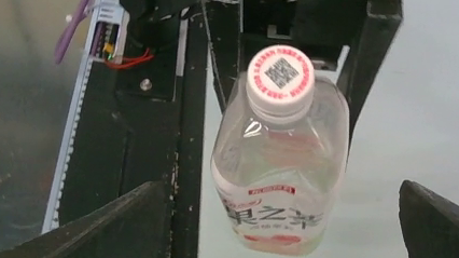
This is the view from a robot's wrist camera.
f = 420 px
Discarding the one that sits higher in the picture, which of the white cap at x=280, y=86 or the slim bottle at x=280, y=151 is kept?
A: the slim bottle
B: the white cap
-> A
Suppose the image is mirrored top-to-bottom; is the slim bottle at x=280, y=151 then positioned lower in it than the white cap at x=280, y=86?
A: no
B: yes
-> A
